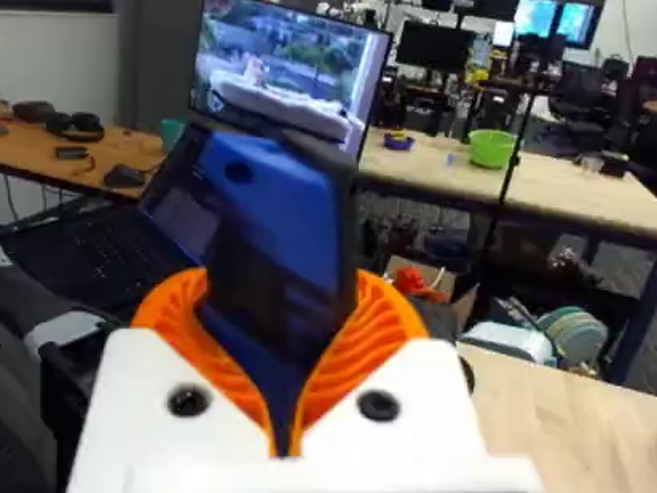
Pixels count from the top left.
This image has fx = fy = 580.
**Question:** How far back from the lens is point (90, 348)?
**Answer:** Estimated at 15.7 in.

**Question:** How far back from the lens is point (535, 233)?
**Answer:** Estimated at 98.3 in.

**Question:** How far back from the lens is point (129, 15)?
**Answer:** Estimated at 122.1 in.

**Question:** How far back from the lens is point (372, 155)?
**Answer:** Estimated at 89.1 in.

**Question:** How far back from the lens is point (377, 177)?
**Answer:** Estimated at 81.7 in.

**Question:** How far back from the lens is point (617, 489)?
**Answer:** Estimated at 26.8 in.

